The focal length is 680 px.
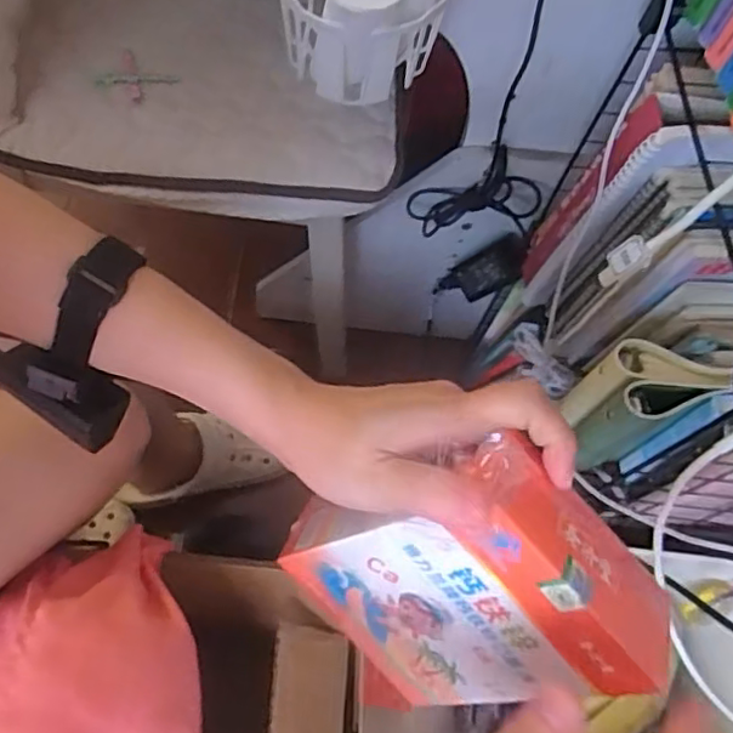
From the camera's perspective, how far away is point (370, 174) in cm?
60.9

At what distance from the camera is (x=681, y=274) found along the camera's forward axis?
20.90 inches

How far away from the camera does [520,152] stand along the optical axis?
712 mm

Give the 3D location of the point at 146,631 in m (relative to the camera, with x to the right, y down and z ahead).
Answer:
(-0.142, 0.161, 0.443)

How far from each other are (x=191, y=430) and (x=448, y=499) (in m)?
0.639

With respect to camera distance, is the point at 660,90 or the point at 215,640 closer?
the point at 660,90

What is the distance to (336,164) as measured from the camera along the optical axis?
0.620 m

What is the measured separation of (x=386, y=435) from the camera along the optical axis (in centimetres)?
31.0

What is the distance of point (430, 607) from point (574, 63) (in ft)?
1.561

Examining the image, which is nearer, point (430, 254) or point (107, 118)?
point (107, 118)

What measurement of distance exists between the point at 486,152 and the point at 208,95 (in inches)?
11.62

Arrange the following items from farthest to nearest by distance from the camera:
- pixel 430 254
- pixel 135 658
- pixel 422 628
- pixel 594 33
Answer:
pixel 430 254 → pixel 594 33 → pixel 135 658 → pixel 422 628

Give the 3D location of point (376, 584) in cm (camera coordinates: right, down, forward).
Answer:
(0.1, 9.8, 34.7)

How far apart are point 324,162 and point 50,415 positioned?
373 millimetres

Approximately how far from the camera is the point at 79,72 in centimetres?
63.0

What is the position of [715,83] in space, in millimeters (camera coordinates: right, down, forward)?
(237, -201, 485)

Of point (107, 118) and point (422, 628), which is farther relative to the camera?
point (107, 118)

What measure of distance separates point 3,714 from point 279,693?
17.5 centimetres

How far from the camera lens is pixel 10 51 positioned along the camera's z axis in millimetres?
578

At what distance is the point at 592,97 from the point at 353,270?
0.374 meters

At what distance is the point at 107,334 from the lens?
31.4 centimetres

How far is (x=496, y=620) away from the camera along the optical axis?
12.88 inches

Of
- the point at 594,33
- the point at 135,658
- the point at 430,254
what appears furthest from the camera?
the point at 430,254
